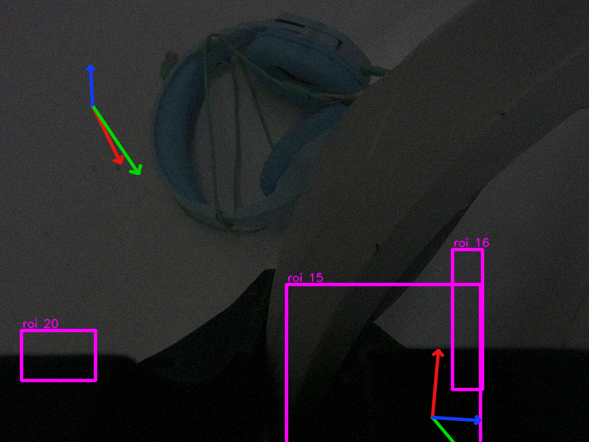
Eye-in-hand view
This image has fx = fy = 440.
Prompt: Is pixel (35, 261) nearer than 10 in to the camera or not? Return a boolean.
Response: false

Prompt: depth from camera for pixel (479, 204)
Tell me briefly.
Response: About 16.9 in.

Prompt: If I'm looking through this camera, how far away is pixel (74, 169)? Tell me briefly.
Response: Looks like 19.2 in.

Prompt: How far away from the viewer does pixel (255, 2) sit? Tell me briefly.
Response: 18.6 in or so.

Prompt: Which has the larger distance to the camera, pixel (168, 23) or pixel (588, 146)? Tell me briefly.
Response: Pixel (168, 23) is deeper.

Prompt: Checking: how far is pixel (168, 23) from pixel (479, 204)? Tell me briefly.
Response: Best guess: 15.0 in.

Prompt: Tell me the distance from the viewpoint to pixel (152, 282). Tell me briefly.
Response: 18.5 in.

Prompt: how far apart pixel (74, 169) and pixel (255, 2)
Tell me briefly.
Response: About 10.4 in.

